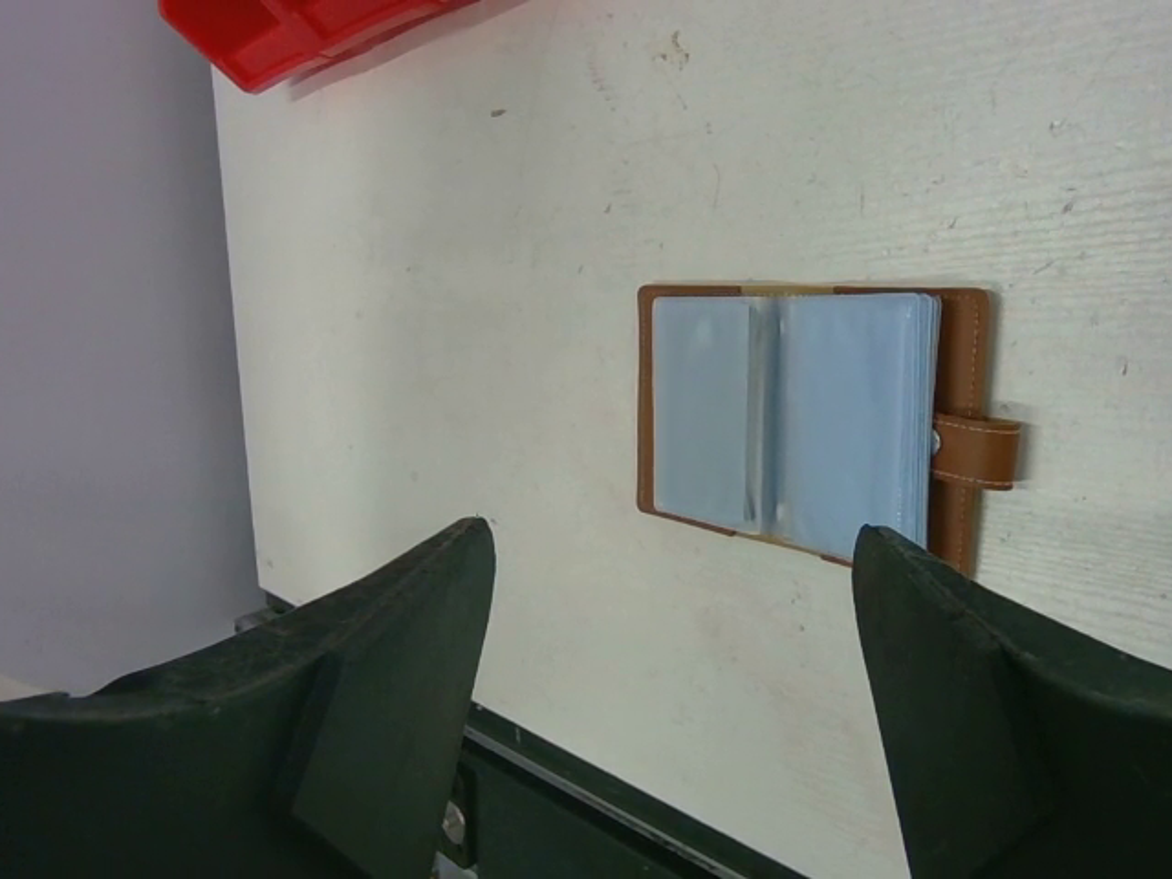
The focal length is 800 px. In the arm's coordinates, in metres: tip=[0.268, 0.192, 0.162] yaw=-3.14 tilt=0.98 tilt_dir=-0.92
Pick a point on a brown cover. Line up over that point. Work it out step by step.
Brown cover: pixel (980, 440)
Going straight down, the gripper lands at: (972, 445)
Error right in the picture ≈ 0.002 m
Error up in the picture ≈ 0.002 m
Picture right, in the arm's axes = (cos(yaw), sin(yaw)) = (cos(-3.14), sin(-3.14)) = (-1.000, -0.002)
Picture up, in the arm's axes = (-sin(yaw), cos(yaw)) = (0.002, -1.000)
Move = error right · picture right + error up · picture up = 0.002 · (-1.000, -0.002) + 0.002 · (0.002, -1.000) = (-0.002, -0.002) m
Goal = tip + move = (0.268, 0.192) + (-0.002, -0.002) = (0.266, 0.190) m
Distance to move = √((-0.002)² + (-0.002)²) = 0.003 m
Lined up to begin with (within 0.02 m)? 0.003 < 0.02, so yes
